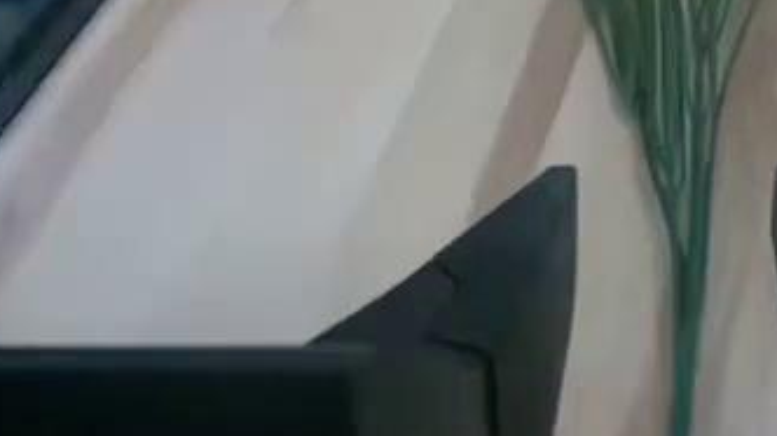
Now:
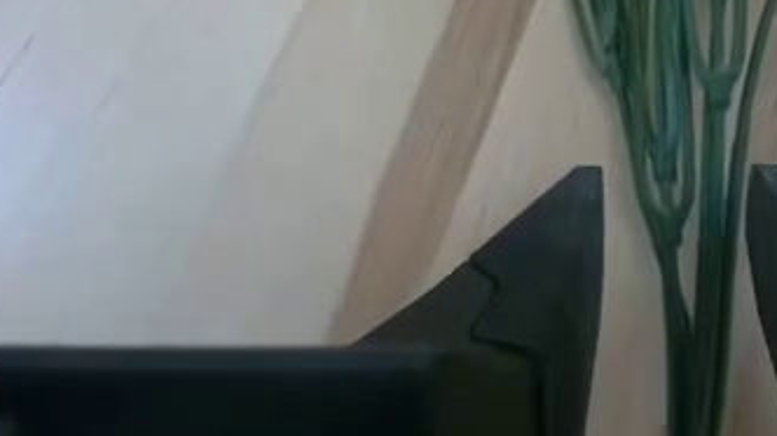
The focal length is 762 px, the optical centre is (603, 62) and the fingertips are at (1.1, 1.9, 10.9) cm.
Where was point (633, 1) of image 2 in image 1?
[642, 63]
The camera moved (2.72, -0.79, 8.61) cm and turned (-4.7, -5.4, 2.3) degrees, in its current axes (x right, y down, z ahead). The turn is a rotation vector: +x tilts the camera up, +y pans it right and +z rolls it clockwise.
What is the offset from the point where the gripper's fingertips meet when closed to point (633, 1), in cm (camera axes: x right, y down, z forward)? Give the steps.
Match in image 1: (642, 63)
Lens distortion: small
Corrected for the turn = (642, 63) rotated by (4.7, 5.4, -2.3) degrees = (714, -3)
Disparity in x = 714 - 633 = 81 px
Pixels from centre = 714 - 603 = 111 px
Depth = (focal length * move right - pixels from centre * move ahead) / disparity = (762 * 2.72 - 111 * 8.61) / 81 = (2072.64 - 955.71) / 81 = 1116.93 / 81 = 13.8 cm
Right of the camera = (x - centre x) * depth / focal length = (633 - 603) * 13.8 / 762 = 0.5 cm
Down from the camera = (y - centre y) * depth / focal length = (1 - 62) * 13.8 / 762 = -1.1 cm
From the fingertips = (right, down, depth) - fingertips = (0.5, -1.1, 13.8) - (1.1, 1.9, 10.9) = (-0.6, -3.0, 2.9) cm
Is that point where the fingertips would close? no
